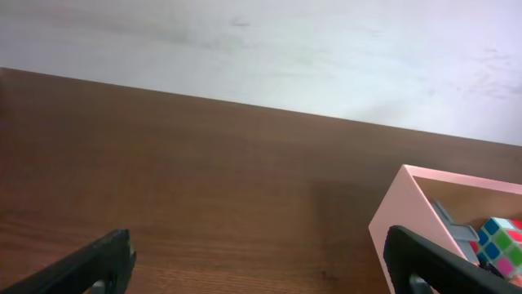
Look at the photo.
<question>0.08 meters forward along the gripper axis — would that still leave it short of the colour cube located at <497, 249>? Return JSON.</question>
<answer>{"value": true}</answer>
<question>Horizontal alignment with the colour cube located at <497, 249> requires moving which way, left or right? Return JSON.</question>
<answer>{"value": "right"}</answer>
